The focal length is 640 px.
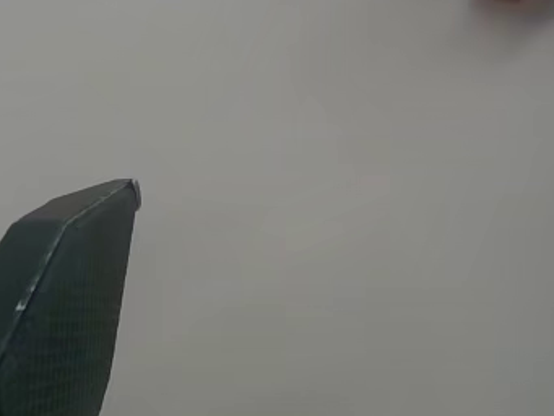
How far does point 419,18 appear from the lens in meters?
0.26

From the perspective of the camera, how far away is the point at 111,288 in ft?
0.29

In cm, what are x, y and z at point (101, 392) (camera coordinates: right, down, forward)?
(-2.3, 2.4, 8.5)

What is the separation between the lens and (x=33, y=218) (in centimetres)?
7.7

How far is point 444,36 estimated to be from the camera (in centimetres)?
24.7

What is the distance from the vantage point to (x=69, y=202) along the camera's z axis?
0.289ft

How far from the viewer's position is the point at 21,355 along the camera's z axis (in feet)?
0.20

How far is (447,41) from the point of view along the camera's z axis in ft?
0.81

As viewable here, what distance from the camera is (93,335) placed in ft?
0.27

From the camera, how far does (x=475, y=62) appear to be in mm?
238
